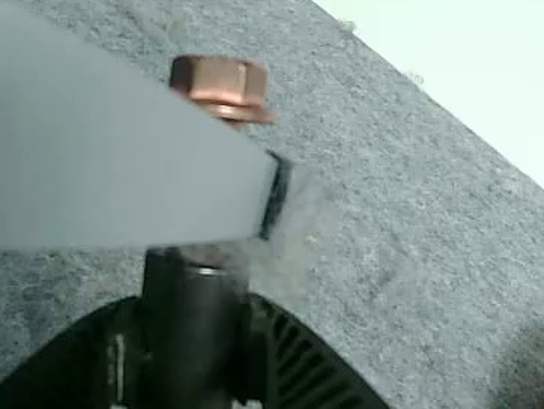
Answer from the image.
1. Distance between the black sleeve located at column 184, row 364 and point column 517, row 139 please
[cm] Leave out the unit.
38.5
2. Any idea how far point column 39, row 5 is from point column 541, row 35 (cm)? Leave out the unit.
29.7
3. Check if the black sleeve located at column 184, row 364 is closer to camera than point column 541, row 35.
yes
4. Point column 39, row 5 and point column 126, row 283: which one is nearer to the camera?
point column 126, row 283
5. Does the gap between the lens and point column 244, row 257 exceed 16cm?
no
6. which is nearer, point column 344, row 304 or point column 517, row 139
point column 344, row 304
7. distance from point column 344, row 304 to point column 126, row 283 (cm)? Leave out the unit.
9.8
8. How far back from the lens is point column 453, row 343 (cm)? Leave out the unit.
30.9
